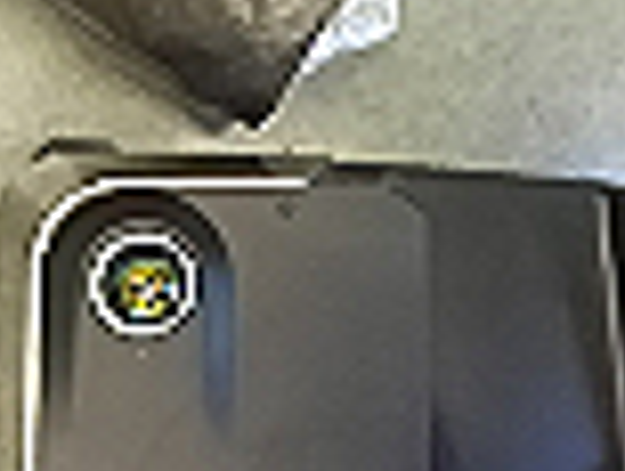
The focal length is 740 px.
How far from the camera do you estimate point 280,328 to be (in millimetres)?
431

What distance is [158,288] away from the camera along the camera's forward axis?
39.7 centimetres

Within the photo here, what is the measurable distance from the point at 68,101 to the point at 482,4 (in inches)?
17.32

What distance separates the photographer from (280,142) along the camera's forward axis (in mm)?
717

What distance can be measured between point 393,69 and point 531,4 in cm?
19.2

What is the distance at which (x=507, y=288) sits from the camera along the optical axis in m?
0.536

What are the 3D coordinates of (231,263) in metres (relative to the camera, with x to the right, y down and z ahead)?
(-0.046, 0.016, 0.421)

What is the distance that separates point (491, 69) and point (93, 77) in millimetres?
416

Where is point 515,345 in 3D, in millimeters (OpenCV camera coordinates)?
(148, 80, 530)

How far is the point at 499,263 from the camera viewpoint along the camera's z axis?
1.764 ft

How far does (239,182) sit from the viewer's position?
1.404 feet

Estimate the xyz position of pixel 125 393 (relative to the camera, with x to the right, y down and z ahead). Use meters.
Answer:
(-0.100, 0.086, 0.399)

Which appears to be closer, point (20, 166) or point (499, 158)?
point (20, 166)

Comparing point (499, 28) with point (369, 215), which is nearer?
point (369, 215)

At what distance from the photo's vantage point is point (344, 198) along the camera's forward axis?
45.0 centimetres

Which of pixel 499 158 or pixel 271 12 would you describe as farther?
pixel 499 158

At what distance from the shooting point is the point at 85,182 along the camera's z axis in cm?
39.5

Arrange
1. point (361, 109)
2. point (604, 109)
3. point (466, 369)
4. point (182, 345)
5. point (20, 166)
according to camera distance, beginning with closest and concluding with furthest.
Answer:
point (182, 345) → point (466, 369) → point (20, 166) → point (361, 109) → point (604, 109)

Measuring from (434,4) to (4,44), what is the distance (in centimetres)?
41.8

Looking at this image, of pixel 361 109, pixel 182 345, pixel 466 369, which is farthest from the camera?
pixel 361 109

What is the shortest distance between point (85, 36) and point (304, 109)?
0.208 m

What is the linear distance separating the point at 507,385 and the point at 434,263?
0.340ft

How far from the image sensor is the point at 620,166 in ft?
2.908
